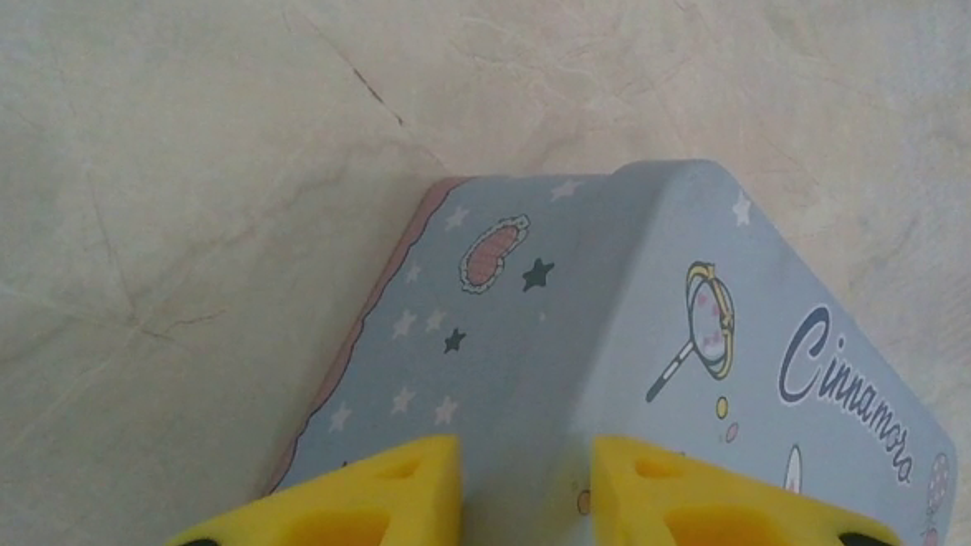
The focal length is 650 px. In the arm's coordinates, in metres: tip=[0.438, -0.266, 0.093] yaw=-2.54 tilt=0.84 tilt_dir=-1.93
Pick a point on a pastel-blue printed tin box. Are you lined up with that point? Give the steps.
Pastel-blue printed tin box: pixel (664, 323)
Going straight down, the gripper lands at: (525, 469)
Gap right in the picture ≈ 0.024 m
Gap up in the picture ≈ 0.019 m
Picture right, in the arm's axes = (cos(yaw), sin(yaw)) = (cos(-2.54), sin(-2.54)) = (-0.824, -0.566)
Picture up, in the arm's axes = (-sin(yaw), cos(yaw)) = (0.566, -0.824)
Move = gap right × picture right + gap up × picture up = 0.024 × (-0.824, -0.566) + 0.019 × (0.566, -0.824) = (-0.009, -0.029) m
New position = tip + move = (0.438, -0.266) + (-0.009, -0.029) = (0.429, -0.295) m
Distance to move = √((-0.009)² + (-0.029)²) = 0.030 m
Lined up (within 0.02 m)? 0.030 ≥ 0.02, so no
